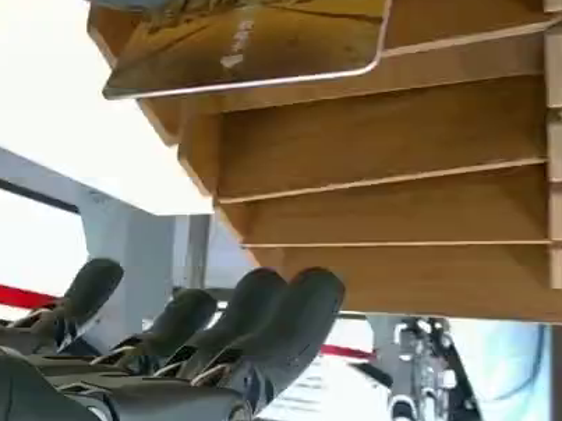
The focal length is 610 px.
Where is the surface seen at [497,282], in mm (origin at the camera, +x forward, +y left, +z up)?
(210, -70, -24)

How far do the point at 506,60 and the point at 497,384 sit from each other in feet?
2.439

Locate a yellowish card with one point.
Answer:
(257,16)

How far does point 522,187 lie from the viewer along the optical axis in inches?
7.39

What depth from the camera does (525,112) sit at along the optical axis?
0.165m

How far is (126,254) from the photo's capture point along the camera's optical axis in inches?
56.52

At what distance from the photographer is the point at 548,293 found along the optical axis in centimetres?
20.4

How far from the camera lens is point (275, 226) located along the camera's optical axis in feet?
0.714

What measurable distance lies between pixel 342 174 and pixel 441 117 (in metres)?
0.031

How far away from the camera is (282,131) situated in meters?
0.197

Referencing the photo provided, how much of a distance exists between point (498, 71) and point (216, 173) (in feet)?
0.295

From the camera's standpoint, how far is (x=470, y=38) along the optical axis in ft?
0.444

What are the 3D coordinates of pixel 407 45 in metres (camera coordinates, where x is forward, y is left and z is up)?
(0.139, -0.027, 0.036)

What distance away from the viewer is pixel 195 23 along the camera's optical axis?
0.127m

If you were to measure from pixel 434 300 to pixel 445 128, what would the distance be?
0.069 meters
